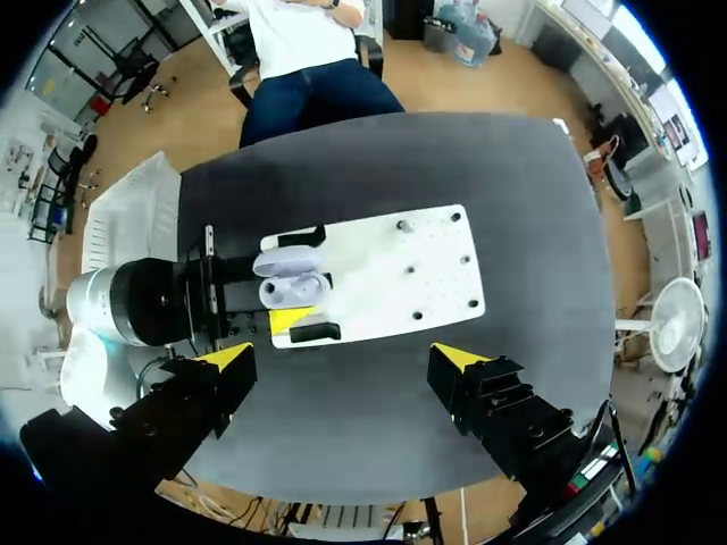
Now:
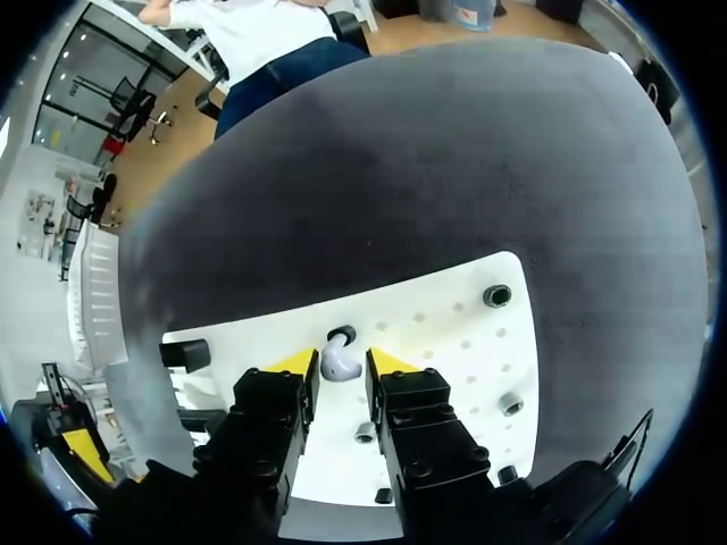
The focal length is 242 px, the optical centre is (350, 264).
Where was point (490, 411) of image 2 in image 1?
[456, 266]
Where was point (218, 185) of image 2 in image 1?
[320, 157]
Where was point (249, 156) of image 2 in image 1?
[343, 147]
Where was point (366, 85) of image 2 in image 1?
[407, 129]
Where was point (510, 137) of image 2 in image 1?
[465, 166]
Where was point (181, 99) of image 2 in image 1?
[180, 71]
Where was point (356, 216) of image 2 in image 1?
[402, 186]
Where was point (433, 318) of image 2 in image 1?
[431, 224]
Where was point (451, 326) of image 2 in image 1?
[438, 228]
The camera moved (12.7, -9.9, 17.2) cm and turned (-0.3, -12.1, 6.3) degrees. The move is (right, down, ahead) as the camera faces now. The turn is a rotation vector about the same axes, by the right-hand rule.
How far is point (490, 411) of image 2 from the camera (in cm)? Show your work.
Same point in image 1: (456, 266)
Lens distortion: too large to triangulate
Depth by eye ≈ 9.8 cm
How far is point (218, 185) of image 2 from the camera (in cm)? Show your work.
Same point in image 1: (320, 157)
Lens distortion: too large to triangulate
Depth by eye ≈ 18.4 cm
